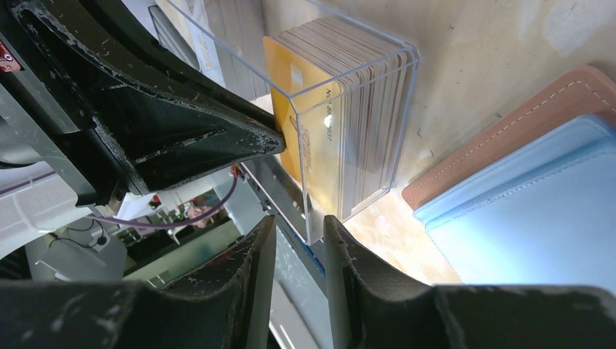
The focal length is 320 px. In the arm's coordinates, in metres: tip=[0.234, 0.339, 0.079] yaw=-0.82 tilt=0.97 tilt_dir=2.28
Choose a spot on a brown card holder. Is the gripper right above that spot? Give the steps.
Brown card holder: pixel (580, 94)
Going straight down, the gripper lands at: (344, 194)
Error right in the picture ≈ 0.053 m
Error up in the picture ≈ 0.075 m
Picture right, in the arm's axes = (cos(yaw), sin(yaw)) = (cos(-0.82), sin(-0.82)) = (0.682, -0.731)
Picture up, in the arm's axes = (-sin(yaw), cos(yaw)) = (0.731, 0.682)
Move = error right × picture right + error up × picture up = 0.053 × (0.682, -0.731) + 0.075 × (0.731, 0.682) = (0.091, 0.012) m
Target = tip + move = (0.234, 0.339) + (0.091, 0.012) = (0.325, 0.351) m
Length of the move = √(0.091² + 0.012²) = 0.092 m
Lined up (within 0.02 m)? 0.092 ≥ 0.02, so no
